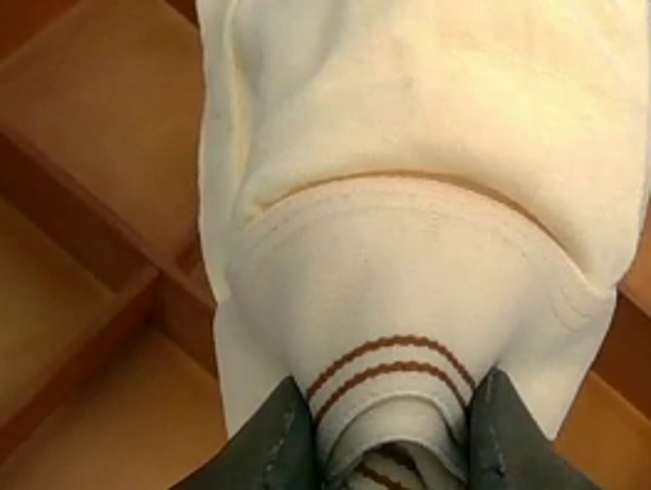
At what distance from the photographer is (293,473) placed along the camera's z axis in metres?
0.105

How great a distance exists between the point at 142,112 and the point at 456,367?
196 mm

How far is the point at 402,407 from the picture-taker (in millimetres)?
124

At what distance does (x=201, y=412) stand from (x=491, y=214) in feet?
0.517

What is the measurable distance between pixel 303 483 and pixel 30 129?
0.207 meters

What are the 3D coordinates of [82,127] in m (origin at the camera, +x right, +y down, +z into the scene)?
(-0.070, -0.034, 0.296)

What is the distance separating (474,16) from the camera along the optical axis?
14.6 cm

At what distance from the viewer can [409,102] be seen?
14.1 centimetres

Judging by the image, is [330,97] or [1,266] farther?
[1,266]

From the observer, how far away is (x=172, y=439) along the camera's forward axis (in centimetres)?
27.1

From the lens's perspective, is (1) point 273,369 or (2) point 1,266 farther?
(2) point 1,266

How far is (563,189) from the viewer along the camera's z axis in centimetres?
14.2

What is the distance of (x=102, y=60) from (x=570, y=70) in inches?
7.55

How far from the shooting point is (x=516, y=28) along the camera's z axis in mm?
146

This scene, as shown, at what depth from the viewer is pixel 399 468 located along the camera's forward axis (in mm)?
127

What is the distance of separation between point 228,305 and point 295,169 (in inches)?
0.95

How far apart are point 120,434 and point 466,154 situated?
0.532ft

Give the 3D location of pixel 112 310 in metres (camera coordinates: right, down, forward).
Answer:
(-0.052, 0.016, 0.249)

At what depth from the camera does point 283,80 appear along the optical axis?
6.01 inches

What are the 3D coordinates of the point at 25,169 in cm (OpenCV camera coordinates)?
(-7.7, -1.9, 26.4)
